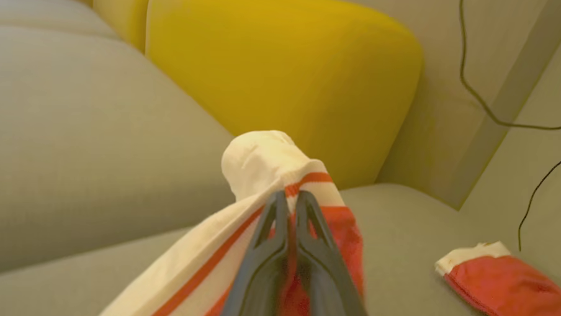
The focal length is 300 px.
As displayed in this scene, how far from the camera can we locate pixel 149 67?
1.02 metres

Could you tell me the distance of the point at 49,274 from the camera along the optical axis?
0.926 feet

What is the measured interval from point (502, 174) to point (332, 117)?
0.57m

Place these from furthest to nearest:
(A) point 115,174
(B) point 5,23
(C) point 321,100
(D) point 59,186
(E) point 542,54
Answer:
(B) point 5,23, (E) point 542,54, (C) point 321,100, (A) point 115,174, (D) point 59,186

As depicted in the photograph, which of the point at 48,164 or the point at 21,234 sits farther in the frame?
the point at 48,164

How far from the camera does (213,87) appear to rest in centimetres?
85.8

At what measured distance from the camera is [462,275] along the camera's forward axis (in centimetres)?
34.9

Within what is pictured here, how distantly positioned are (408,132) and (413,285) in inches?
18.88

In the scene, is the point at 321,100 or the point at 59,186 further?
the point at 321,100

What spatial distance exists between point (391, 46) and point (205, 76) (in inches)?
20.72

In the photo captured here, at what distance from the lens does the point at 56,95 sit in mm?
625

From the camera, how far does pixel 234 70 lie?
0.77 metres

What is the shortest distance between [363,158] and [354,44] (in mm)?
263

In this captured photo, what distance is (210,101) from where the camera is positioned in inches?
34.25

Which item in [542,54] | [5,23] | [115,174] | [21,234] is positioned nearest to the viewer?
[21,234]

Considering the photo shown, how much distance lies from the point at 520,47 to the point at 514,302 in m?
0.50

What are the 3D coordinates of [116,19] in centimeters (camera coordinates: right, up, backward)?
(-84.4, 71.7, -161.3)

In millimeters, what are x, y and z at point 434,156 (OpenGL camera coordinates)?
(366, 5, -706)

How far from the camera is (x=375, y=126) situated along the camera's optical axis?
659mm

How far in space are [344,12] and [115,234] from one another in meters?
0.55

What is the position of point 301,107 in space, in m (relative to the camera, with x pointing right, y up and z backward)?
(0.043, 0.098, -0.598)

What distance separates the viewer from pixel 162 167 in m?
0.51
